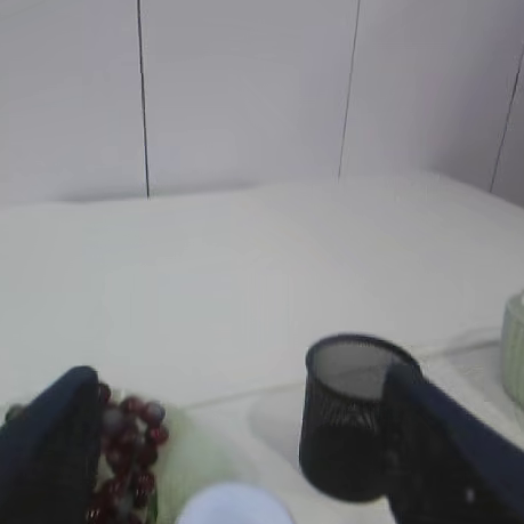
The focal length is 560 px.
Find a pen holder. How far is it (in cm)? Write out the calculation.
Location: (348, 417)
Endpoints: (326, 494), (371, 336)
Size in pixels = √((371 - 326)² + (494 - 336)²) = 164 px
Actual size ≈ 12.4 cm
Distance from the camera = focal length × actual size / size in pixels = 560 × 12.4 / 164 = 42.3 cm
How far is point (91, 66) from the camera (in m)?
0.851
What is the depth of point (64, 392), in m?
0.103
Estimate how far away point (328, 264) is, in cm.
76.2
